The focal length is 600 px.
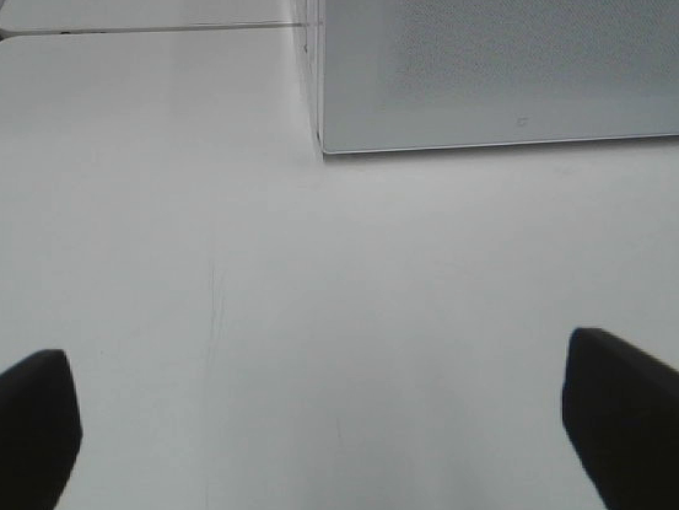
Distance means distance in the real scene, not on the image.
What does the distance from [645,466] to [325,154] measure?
452 millimetres

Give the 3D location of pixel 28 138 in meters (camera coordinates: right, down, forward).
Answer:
(-0.291, -0.109, 0.561)

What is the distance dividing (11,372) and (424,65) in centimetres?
42.4

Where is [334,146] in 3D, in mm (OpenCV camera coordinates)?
(-4, -94, 524)

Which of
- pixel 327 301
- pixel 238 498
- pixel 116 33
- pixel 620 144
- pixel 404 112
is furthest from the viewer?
pixel 116 33

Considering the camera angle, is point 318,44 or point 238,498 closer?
point 238,498

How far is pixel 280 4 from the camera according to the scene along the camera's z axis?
727 millimetres

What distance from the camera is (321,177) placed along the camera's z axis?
532mm

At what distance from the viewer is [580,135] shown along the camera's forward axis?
548mm

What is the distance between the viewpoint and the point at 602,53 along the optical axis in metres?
0.484

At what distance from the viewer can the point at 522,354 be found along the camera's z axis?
421mm

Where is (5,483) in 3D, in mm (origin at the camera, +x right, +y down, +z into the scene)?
(-52, 36, 96)

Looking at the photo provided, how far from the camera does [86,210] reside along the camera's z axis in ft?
1.650

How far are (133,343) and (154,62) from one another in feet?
1.163

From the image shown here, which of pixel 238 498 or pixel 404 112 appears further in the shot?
pixel 404 112

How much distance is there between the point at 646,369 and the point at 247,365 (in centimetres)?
33.5

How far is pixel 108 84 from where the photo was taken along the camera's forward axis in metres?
0.618

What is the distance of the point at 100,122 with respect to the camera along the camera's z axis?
578 mm

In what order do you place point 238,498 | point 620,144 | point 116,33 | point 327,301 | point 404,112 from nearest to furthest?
point 238,498 → point 327,301 → point 404,112 → point 620,144 → point 116,33

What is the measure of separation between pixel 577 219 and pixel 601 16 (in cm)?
15.6

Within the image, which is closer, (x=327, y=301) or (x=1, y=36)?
(x=327, y=301)

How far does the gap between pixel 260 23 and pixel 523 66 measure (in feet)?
1.111

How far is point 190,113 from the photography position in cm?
58.8
